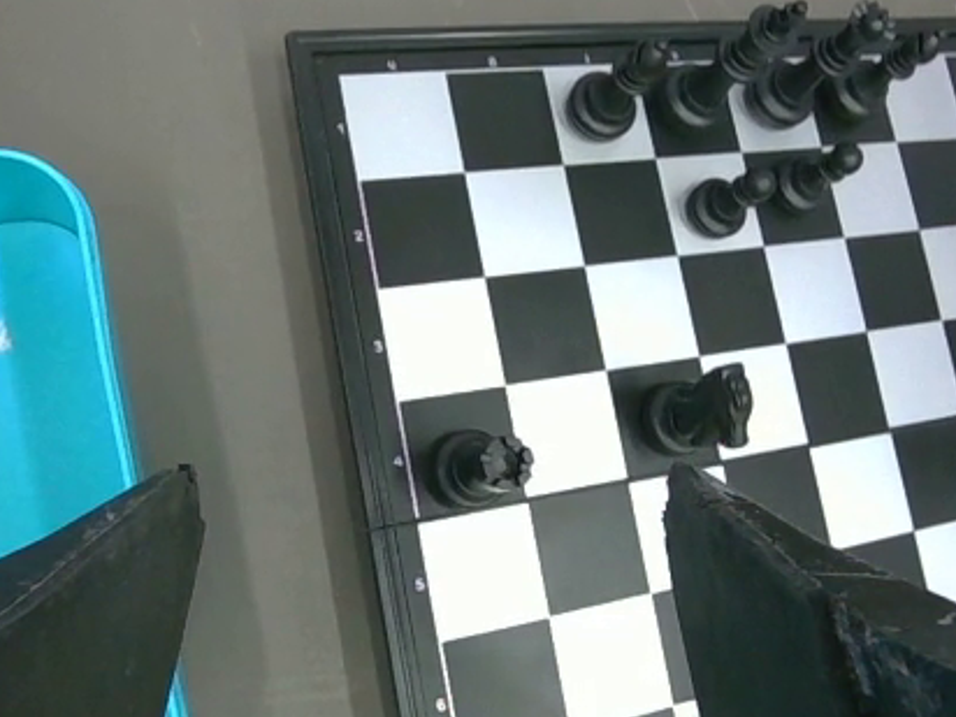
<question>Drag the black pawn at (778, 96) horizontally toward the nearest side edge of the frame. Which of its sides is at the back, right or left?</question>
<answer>left</answer>
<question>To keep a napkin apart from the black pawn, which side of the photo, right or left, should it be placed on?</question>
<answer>left</answer>
